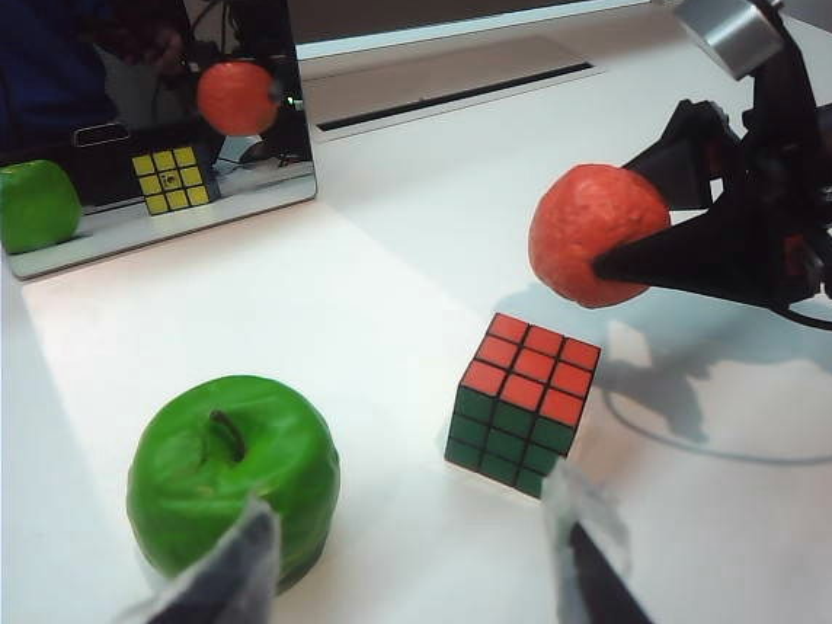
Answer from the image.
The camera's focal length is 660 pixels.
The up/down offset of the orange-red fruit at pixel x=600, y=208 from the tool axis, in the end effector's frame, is 1.8 inches down.
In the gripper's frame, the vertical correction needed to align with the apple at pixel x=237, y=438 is 3.8 inches down.
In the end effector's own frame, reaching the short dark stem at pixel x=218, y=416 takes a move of 3.4 inches to the left, 3.3 inches down and 4.8 inches forward.
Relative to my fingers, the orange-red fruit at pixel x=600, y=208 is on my right.
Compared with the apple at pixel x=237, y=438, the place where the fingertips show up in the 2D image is lower.
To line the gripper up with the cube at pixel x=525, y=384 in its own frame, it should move 1.2 inches to the right and 4.4 inches down.
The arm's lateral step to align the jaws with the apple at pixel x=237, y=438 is 3.2 inches to the left.
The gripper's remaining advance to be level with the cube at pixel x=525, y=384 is 7.0 inches.
